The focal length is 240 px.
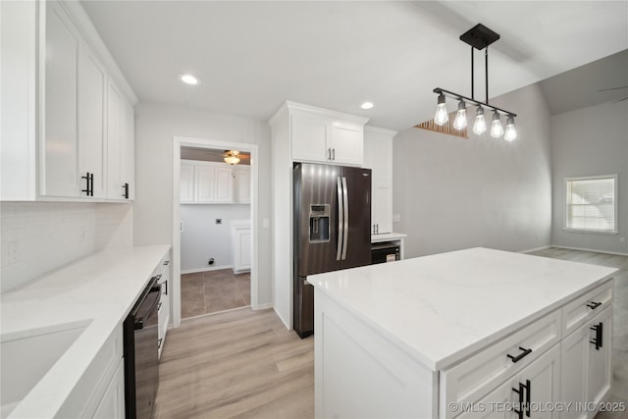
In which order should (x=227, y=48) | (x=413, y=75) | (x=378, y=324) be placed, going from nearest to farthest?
(x=378, y=324)
(x=227, y=48)
(x=413, y=75)

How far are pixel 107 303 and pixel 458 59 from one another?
2757 mm

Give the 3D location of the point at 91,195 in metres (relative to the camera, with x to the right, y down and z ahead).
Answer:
(-1.41, -0.09, 1.50)

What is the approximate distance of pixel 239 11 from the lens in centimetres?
137

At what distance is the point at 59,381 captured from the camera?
0.66 metres

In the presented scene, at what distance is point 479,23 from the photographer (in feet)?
4.81

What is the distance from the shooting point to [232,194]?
5039 mm

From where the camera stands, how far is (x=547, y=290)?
3.79ft

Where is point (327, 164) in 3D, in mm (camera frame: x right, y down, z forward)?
(155, -528, 2760)

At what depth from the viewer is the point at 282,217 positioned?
2.80 m

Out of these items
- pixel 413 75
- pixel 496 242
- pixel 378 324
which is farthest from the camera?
pixel 496 242

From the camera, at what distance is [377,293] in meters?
1.15

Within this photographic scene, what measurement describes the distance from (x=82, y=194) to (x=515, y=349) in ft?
7.51

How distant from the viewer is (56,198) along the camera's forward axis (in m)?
1.15

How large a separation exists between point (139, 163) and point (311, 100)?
1963 millimetres

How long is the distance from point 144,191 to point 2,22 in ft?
5.85

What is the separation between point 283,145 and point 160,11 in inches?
60.7

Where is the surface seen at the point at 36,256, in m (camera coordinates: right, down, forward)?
(-1.80, 0.31, 1.53)

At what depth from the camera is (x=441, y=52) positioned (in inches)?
68.9

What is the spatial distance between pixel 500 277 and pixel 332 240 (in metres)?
1.50

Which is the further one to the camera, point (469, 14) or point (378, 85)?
point (378, 85)

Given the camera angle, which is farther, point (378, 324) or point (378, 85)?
point (378, 85)
